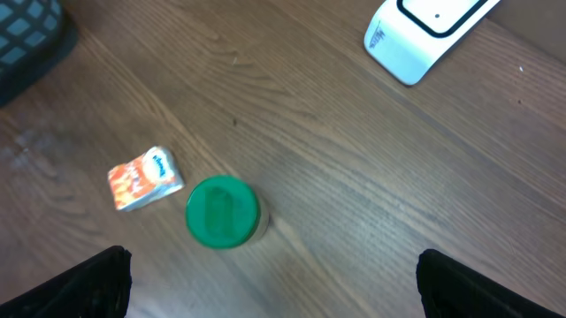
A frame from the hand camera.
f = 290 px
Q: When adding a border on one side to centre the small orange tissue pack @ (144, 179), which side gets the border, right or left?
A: Left.
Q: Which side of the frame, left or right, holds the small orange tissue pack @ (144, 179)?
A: Left.
